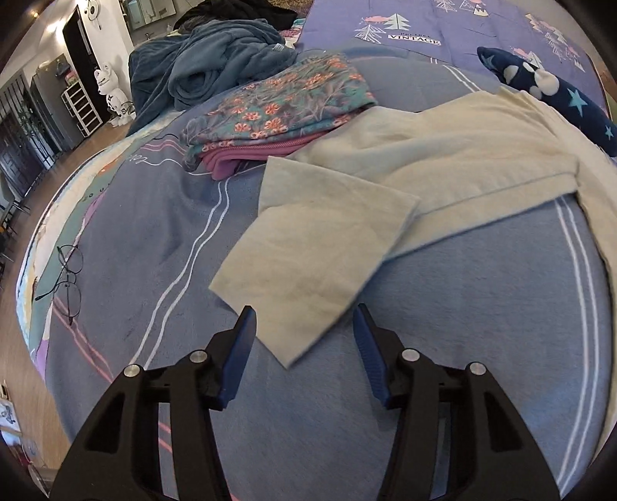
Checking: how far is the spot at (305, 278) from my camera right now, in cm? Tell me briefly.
The camera is 13.3 cm from the spot at (305, 278).

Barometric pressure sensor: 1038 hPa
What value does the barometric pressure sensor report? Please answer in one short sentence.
The barometric pressure sensor reports 1038 hPa.

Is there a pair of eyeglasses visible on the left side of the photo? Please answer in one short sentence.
Yes, a pair of eyeglasses is visible on the left side.

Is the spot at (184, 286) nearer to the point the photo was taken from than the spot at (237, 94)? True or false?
True.

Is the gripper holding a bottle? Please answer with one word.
No

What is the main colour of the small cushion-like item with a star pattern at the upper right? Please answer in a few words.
Dark navy blue.

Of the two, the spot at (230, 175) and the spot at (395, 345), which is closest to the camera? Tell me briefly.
The spot at (395, 345) sits closer.

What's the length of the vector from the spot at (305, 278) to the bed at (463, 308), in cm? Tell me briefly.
Estimated: 8.5 cm.

